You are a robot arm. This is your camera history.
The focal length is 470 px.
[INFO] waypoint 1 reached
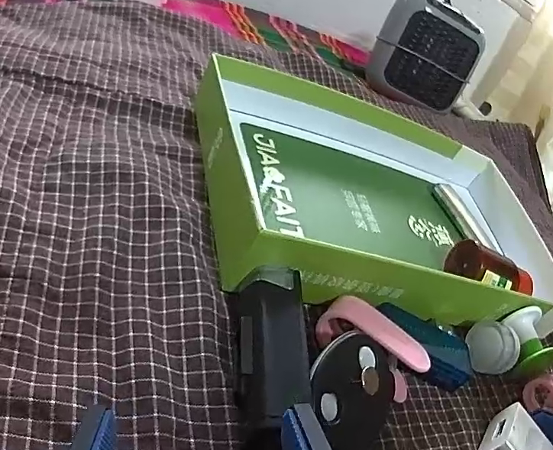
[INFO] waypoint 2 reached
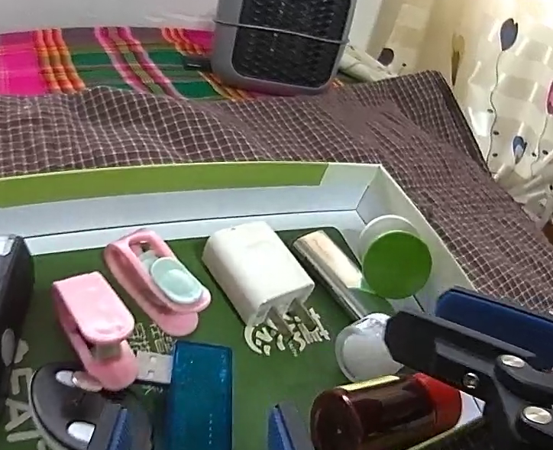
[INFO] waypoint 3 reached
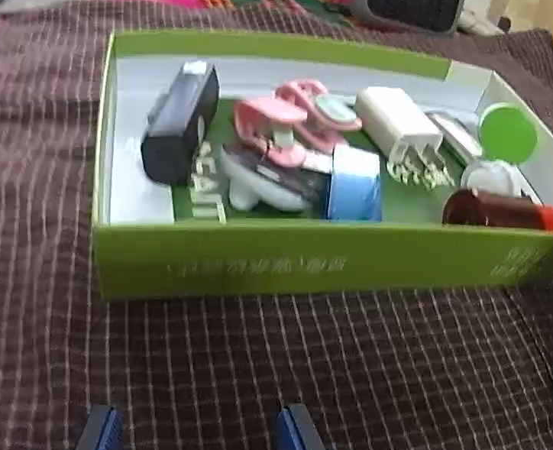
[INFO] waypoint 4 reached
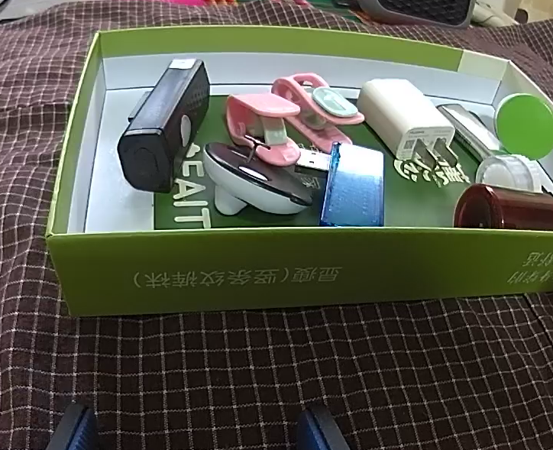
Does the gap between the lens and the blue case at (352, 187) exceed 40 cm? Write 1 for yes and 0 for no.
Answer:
0
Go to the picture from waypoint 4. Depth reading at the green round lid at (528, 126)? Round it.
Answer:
21 cm
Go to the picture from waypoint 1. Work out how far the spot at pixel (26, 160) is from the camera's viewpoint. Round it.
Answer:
19 cm
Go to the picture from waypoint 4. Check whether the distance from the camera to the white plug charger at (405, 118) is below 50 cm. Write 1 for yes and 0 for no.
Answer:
1
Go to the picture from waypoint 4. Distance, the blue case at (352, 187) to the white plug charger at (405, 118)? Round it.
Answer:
6 cm
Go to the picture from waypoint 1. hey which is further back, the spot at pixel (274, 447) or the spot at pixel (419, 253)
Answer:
the spot at pixel (419, 253)
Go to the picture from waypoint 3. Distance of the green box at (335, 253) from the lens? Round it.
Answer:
15 cm
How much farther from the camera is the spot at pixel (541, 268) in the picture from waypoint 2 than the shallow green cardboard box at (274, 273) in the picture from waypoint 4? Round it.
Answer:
20 cm
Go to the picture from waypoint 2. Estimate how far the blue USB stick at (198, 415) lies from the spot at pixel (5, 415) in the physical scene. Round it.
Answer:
7 cm
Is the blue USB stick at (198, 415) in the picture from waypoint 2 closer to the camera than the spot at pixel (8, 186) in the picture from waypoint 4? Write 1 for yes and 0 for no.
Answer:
1
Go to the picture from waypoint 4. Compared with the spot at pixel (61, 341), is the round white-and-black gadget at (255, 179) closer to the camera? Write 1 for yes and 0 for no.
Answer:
0
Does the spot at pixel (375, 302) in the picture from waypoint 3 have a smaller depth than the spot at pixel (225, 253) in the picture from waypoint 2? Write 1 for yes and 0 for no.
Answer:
1
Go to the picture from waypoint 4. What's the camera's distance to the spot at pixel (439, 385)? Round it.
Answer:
13 cm
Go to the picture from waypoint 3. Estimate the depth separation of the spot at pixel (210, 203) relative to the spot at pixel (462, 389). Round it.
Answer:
4 cm
